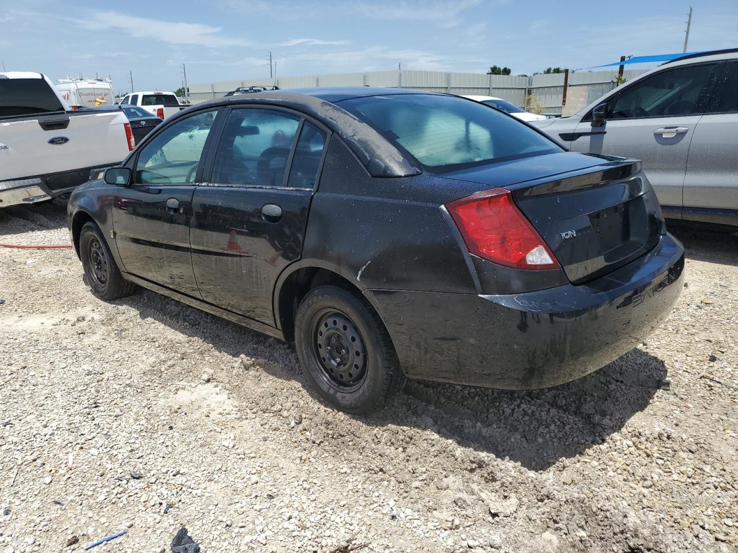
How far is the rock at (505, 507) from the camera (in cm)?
237.5
